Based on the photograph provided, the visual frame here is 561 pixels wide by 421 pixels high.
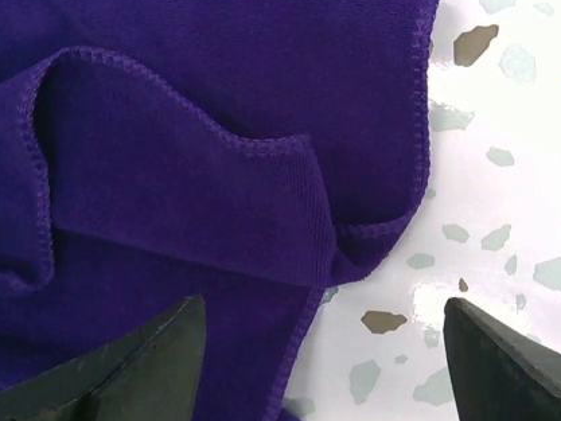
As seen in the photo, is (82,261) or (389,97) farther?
(82,261)

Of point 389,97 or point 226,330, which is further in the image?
point 226,330

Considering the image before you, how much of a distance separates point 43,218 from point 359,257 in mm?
130

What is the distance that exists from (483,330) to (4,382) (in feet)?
0.723

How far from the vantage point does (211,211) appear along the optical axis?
0.215 metres

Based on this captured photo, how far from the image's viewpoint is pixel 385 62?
0.197 meters

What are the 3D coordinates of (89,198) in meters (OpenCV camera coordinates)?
(-0.078, -0.005, 0.224)

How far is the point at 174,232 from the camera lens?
0.220 m

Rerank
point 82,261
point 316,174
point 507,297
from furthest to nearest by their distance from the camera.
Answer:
point 82,261
point 507,297
point 316,174

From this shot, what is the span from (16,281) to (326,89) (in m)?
0.154

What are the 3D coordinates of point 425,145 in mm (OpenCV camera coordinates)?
(56, -25, 203)

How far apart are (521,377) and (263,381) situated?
150 mm

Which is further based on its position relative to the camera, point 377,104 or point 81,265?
point 81,265

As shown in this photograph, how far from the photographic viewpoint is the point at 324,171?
0.212m

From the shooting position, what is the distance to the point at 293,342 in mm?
223

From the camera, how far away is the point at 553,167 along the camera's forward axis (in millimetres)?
207

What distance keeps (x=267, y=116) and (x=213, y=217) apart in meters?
0.045

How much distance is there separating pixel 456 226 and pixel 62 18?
177 mm

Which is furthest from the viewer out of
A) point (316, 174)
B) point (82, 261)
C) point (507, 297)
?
point (82, 261)

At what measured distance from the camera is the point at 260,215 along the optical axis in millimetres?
209

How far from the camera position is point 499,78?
20.7cm

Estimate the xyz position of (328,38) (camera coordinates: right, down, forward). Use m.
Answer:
(0.018, -0.064, 0.202)

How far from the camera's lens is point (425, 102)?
0.652 feet
